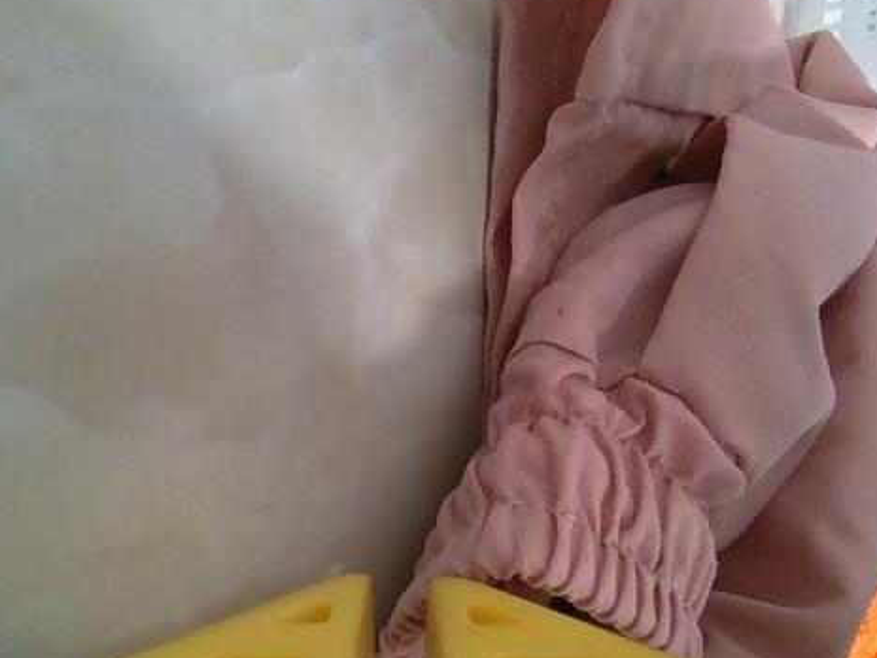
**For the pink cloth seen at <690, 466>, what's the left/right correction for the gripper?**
From here, 4.2 cm right.

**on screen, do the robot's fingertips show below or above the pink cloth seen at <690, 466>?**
The robot's fingertips appear below the pink cloth seen at <690, 466> in the photo.

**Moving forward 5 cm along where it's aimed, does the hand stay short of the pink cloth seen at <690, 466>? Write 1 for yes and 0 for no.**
0

